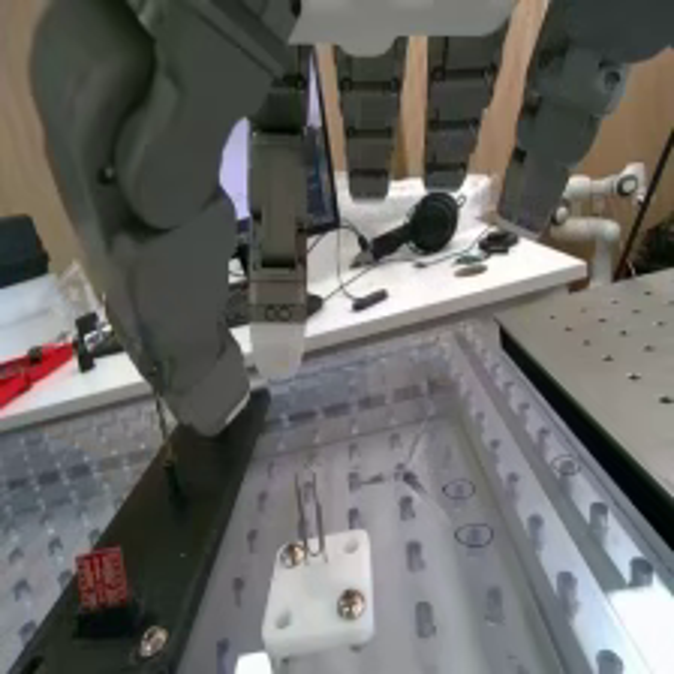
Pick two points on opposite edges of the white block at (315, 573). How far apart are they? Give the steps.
True size ≈ 3.9 cm
Edge pixels: (275, 573), (371, 573)
Size in pixels = 371 - 275 = 96 px
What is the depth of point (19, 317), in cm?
112.1
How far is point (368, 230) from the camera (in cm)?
102.2
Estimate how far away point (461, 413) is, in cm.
24.1
